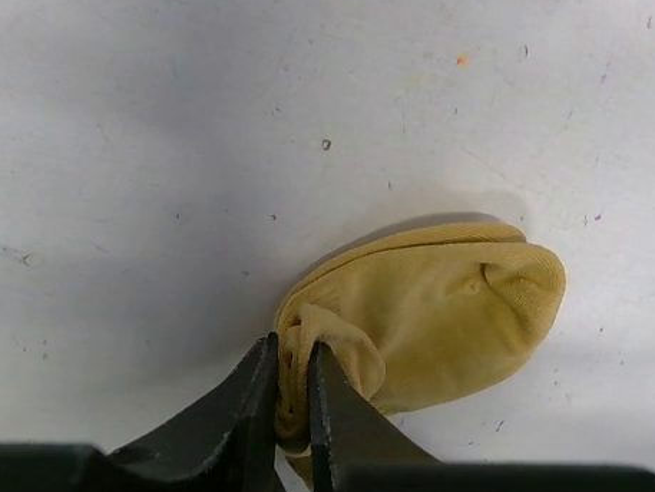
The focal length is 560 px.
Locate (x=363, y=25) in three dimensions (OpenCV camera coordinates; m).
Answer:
(0.008, -0.052, 0.136)

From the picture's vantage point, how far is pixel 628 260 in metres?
0.237

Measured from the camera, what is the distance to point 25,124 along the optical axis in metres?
0.112

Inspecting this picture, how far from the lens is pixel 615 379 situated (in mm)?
284

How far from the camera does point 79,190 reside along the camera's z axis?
0.402 ft

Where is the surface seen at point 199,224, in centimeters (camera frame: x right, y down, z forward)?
(-3.2, -0.5, 13.9)

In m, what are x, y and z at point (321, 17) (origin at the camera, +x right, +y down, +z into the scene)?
(-0.001, -0.051, 0.131)

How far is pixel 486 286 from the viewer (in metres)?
0.175

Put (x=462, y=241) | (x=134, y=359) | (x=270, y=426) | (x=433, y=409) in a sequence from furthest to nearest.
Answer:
(x=433, y=409)
(x=462, y=241)
(x=134, y=359)
(x=270, y=426)

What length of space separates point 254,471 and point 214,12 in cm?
9.1

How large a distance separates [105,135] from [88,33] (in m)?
0.020

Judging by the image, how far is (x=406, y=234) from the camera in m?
0.165

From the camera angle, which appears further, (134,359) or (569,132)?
(569,132)

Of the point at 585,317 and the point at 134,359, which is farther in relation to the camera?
the point at 585,317

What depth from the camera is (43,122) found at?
114 mm

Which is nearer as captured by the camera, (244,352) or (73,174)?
(73,174)

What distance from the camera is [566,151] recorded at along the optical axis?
0.618ft

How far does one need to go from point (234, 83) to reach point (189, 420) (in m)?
0.076

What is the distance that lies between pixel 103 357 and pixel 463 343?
10.8 centimetres

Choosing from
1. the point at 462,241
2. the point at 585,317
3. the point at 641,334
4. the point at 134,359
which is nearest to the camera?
the point at 134,359

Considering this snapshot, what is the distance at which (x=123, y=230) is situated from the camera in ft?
0.430

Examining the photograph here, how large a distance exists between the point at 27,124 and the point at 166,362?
71 mm

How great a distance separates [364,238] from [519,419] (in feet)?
0.483
